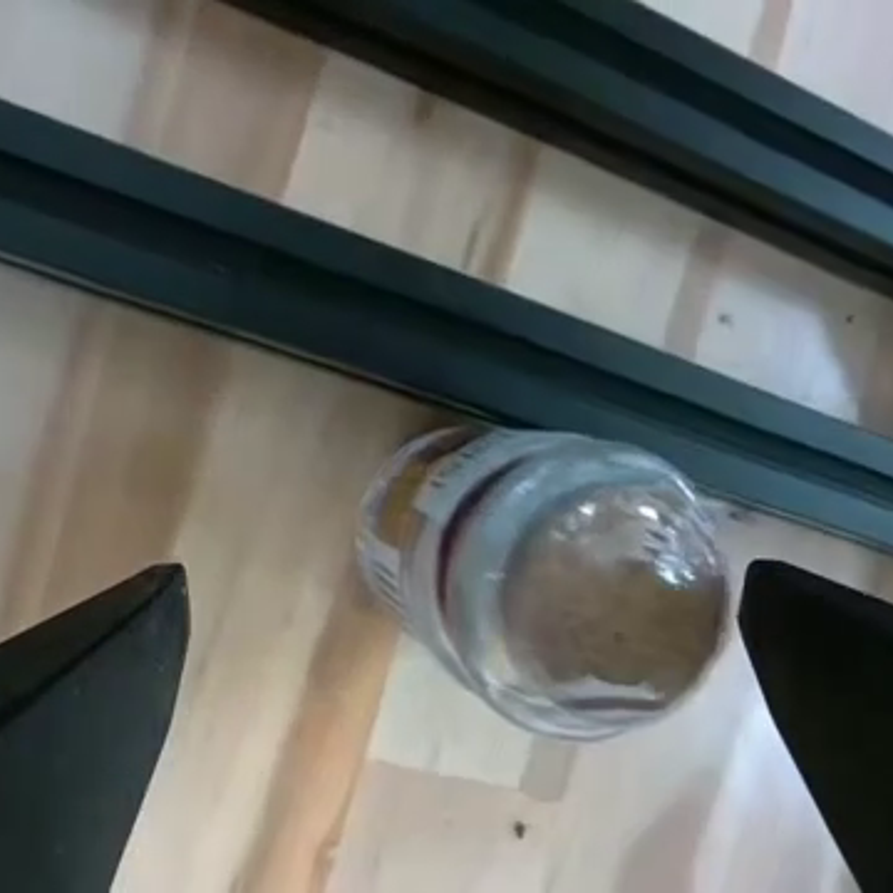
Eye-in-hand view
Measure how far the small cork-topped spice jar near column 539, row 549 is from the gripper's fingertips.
~16 mm.

